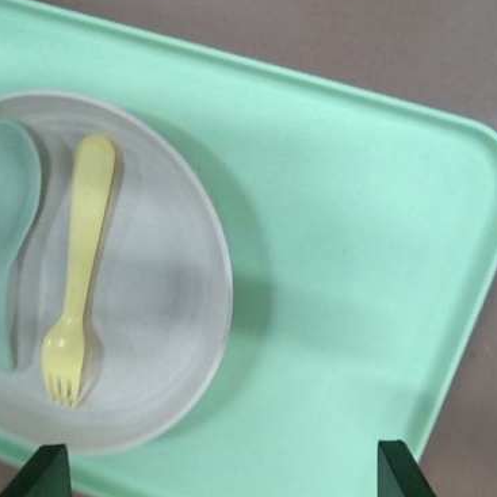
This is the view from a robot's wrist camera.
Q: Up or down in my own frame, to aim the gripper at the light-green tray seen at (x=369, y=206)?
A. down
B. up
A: B
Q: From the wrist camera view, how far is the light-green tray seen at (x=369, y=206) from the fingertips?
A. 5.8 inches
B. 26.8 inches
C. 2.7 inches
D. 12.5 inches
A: A
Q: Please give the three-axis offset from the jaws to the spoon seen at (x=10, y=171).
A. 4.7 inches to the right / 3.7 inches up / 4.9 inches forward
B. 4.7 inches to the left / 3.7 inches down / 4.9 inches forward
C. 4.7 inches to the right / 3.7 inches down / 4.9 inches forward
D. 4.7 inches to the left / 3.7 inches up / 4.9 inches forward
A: D
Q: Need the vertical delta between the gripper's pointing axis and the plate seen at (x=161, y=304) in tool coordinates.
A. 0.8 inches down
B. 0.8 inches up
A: B
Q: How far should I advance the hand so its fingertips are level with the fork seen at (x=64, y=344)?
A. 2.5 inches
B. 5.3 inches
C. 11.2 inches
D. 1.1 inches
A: B
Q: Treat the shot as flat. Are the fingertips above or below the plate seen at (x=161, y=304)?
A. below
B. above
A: A
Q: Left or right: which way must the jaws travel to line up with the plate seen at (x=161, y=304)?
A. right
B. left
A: B
